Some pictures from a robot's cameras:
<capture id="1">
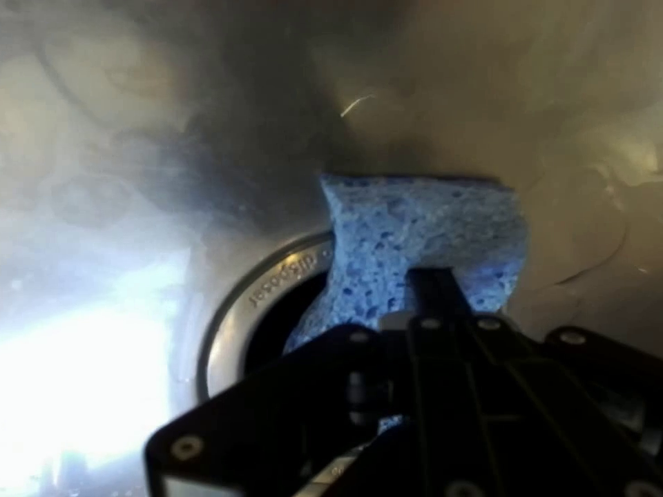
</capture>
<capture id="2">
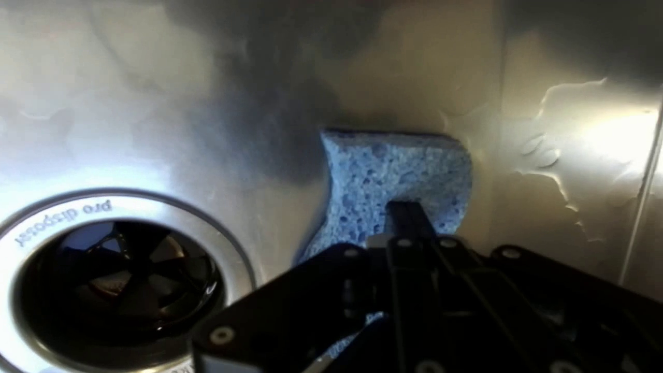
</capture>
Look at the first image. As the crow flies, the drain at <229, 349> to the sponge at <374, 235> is 6.5 cm.
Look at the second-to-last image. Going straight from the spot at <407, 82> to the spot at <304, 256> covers 6.4 cm.
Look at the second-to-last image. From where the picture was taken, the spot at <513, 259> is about 17.4 cm away.
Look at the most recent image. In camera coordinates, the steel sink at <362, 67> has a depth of 15.5 cm.
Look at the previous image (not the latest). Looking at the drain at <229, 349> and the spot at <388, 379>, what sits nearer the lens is the spot at <388, 379>.
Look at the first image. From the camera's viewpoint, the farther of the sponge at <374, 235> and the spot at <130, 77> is the sponge at <374, 235>.
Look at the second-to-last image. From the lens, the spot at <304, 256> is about 17.0 cm away.
